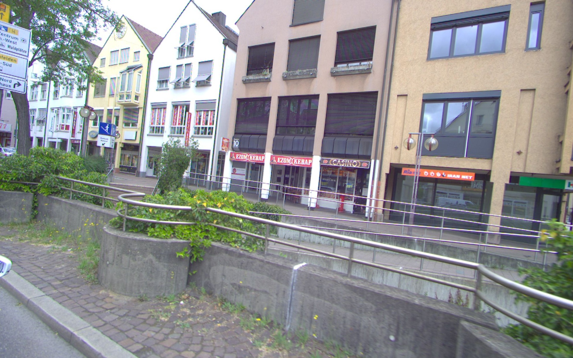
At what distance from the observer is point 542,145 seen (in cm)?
1157

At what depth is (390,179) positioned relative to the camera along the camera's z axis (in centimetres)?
1690

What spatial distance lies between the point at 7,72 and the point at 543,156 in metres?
20.6

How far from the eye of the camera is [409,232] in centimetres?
1196

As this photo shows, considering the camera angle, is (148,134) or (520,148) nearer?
(520,148)

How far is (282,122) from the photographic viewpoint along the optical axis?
62.8 ft

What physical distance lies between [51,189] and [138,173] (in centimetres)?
2520

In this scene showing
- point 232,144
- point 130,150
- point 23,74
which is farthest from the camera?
point 130,150

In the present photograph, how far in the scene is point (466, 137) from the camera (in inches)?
514

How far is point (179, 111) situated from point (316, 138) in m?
15.9

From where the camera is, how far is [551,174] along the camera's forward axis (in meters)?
11.4

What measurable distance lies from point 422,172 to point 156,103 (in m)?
24.7

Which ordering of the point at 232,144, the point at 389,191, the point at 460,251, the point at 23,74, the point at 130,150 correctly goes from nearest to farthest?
the point at 460,251, the point at 23,74, the point at 389,191, the point at 232,144, the point at 130,150

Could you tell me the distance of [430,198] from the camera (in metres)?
15.8

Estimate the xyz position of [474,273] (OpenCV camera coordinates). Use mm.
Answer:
(5628, 2508, 8869)

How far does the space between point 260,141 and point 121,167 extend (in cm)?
2449

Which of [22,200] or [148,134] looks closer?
[22,200]

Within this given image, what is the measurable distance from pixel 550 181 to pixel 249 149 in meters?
15.0

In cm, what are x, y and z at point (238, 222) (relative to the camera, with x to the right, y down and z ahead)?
(-65, 44, 385)

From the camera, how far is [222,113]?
24090 mm

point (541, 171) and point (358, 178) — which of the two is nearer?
point (541, 171)

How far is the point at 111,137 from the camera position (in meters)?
18.7

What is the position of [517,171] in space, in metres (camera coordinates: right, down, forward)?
(9.39, -0.63, 12.03)
